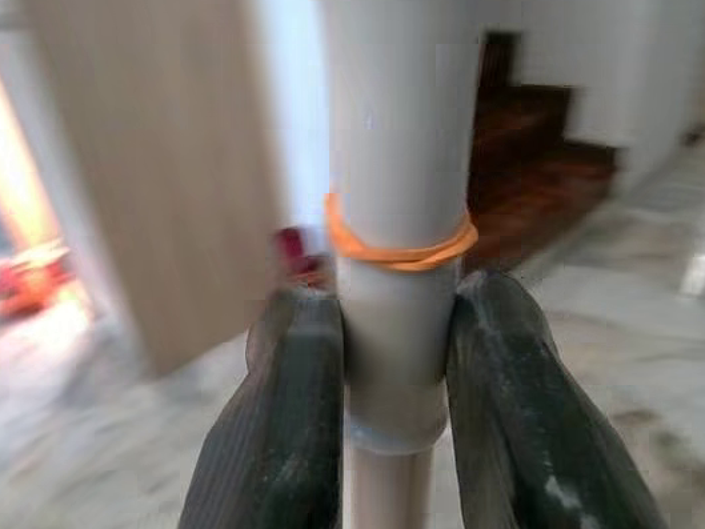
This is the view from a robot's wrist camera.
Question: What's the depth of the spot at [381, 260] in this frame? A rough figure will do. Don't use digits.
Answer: eight centimetres

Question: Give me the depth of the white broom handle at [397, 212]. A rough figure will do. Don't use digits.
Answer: eight centimetres

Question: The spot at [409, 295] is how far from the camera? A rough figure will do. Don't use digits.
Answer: eight centimetres

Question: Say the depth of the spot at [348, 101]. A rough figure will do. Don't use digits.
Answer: seven centimetres

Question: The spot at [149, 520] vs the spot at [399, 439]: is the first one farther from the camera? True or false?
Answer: true

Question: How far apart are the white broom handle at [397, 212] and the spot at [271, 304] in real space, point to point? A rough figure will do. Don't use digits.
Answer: three centimetres

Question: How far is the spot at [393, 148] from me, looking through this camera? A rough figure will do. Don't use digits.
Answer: seven centimetres

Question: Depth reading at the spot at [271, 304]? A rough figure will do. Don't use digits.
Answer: nine centimetres

